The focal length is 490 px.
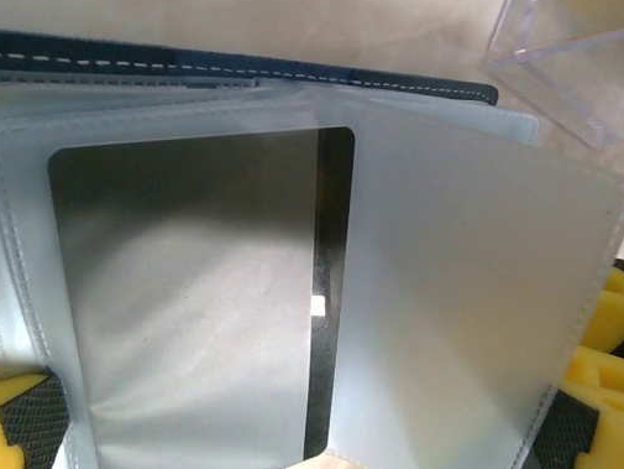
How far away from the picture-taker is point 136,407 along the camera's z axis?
0.335 ft

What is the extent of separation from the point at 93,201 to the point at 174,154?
1.6 cm

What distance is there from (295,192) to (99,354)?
0.052 meters

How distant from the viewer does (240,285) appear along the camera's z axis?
107 mm

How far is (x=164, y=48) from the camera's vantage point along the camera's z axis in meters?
0.084

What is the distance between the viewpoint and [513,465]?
0.093 meters

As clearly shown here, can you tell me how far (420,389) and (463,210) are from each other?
0.143ft

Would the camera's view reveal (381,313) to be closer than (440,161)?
No

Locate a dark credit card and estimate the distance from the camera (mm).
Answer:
(188, 293), 100 mm

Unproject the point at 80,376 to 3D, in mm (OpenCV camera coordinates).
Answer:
(-45, 27, 92)

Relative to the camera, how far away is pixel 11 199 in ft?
0.245

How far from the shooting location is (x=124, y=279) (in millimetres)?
90

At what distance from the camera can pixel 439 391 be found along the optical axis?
10.4cm

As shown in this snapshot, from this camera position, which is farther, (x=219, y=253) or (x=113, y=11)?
(x=219, y=253)

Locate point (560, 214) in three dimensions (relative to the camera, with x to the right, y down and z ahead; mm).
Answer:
(38, -3, 75)

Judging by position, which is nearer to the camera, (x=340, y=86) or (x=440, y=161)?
(x=440, y=161)

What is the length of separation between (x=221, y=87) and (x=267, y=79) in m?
0.011

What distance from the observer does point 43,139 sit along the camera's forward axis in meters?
0.074
